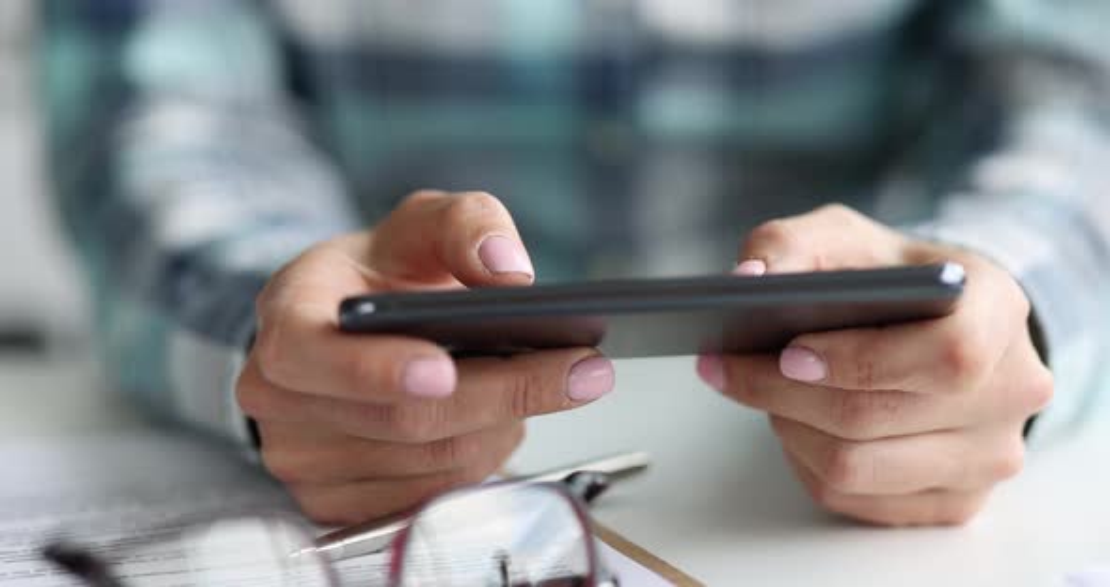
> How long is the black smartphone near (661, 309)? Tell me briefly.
The estimated length of the black smartphone near (661, 309) is 7.3 inches.
